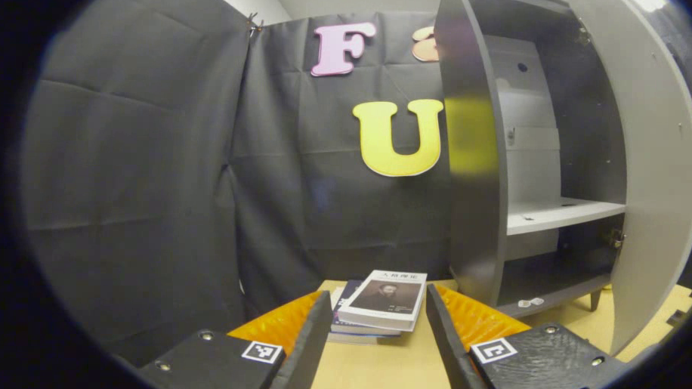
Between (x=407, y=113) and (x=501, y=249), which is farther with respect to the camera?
(x=407, y=113)

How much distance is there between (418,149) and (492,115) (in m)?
0.56

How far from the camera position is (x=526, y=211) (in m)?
0.48

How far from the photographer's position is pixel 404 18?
895 mm

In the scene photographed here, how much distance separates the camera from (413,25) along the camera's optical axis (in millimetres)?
886

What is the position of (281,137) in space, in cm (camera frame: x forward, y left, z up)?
(94.3, 27.1, 26.1)

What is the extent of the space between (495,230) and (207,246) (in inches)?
35.08

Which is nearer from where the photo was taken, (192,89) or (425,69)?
(192,89)

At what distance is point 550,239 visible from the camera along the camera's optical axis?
55.9 cm

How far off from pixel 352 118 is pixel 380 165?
0.25 metres

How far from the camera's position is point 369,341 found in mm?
492

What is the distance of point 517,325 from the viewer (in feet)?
0.27

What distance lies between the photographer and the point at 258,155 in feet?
3.09

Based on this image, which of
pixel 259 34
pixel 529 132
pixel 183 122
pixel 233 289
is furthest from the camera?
pixel 259 34

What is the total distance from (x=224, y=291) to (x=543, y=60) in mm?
1560

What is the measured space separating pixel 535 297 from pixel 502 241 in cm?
22.0

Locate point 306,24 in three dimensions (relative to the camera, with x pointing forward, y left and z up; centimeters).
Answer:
(93.8, 24.3, 97.6)

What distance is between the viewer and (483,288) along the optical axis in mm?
395

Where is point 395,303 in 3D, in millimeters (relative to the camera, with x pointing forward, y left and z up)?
(522, -110, -303)

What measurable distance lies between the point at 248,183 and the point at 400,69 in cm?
85.4

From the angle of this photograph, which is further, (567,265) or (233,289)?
(233,289)

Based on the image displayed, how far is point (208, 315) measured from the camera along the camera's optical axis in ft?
2.26

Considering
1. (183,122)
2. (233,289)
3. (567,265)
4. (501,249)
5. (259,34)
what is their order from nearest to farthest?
(501,249)
(567,265)
(183,122)
(233,289)
(259,34)
